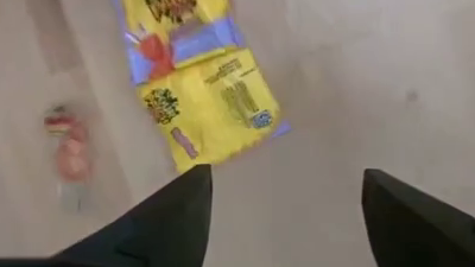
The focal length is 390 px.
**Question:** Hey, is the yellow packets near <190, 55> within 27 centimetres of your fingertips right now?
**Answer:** Yep.

